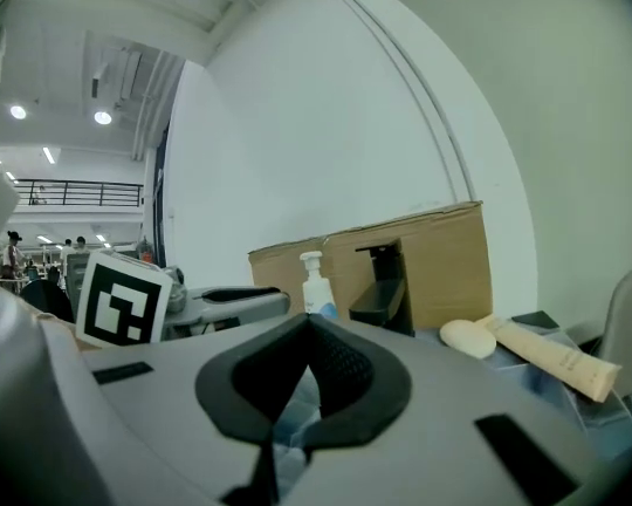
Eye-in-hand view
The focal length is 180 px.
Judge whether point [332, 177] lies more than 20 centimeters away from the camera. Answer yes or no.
Yes.
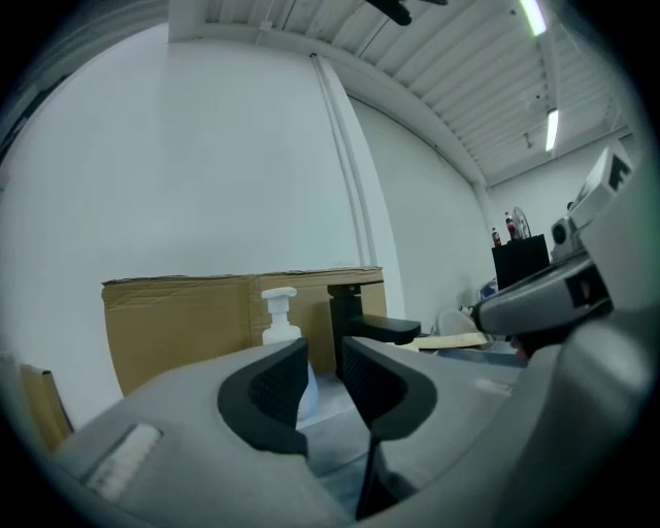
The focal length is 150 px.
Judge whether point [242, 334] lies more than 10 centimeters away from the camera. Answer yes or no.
Yes.
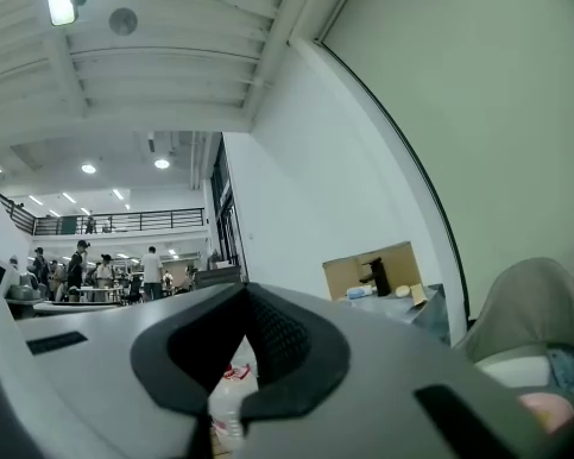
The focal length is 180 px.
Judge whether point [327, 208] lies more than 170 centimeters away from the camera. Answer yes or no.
No.
